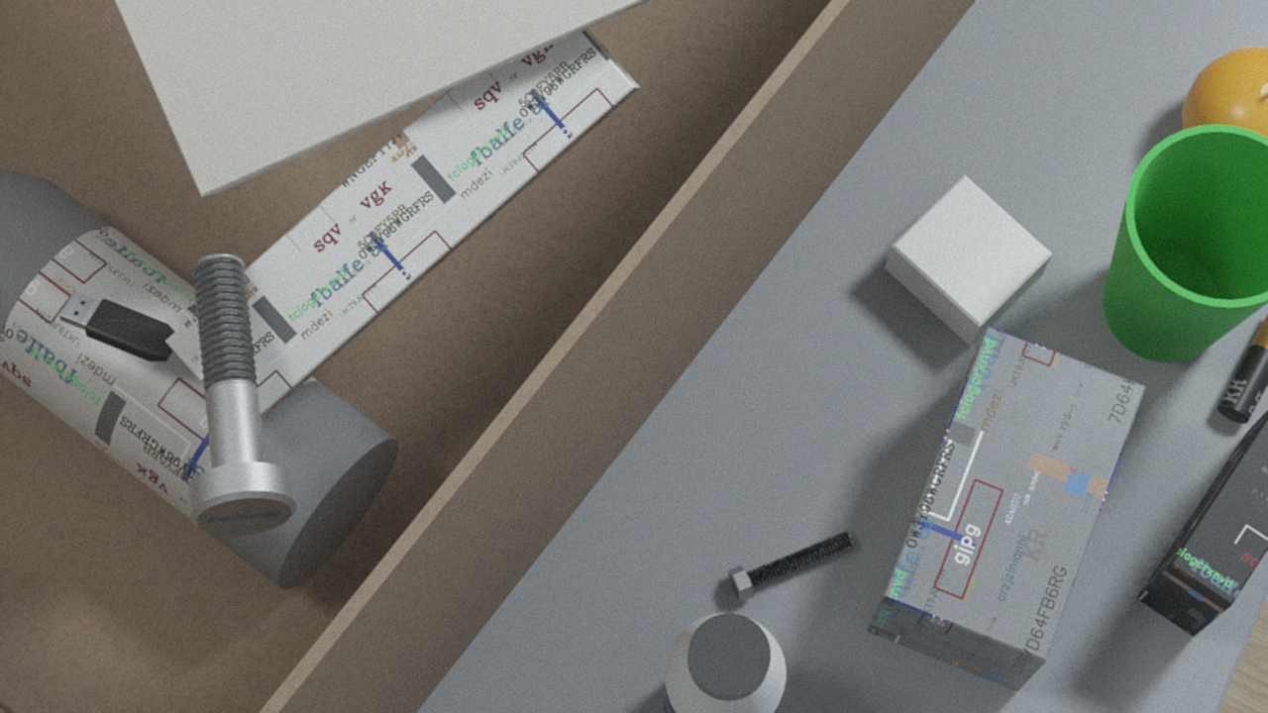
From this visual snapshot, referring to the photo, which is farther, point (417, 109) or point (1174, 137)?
point (417, 109)

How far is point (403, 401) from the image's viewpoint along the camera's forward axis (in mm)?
1056

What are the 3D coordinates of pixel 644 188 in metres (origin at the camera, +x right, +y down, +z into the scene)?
(0.005, -0.074, 1.084)

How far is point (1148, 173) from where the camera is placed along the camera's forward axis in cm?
98.1

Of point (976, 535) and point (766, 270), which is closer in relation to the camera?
point (976, 535)

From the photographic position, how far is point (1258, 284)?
3.333 feet

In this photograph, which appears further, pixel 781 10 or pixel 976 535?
pixel 781 10

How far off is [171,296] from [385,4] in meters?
0.171

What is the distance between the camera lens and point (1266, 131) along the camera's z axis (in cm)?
103.7

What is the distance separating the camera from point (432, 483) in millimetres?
1046

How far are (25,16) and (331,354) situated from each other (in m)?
0.277

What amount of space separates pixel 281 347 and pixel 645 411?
17.6 centimetres

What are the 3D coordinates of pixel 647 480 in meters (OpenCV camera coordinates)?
(0.006, 0.053, 1.049)

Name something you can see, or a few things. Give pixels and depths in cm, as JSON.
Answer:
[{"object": "bottle", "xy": [724, 667], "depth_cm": 89.2}, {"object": "box", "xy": [1006, 510], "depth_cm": 96.8}]

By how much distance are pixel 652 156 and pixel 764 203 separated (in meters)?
0.122

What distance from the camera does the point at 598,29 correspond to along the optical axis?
43.53 inches

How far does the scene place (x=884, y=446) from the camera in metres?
1.053

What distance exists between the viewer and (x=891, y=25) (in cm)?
97.2
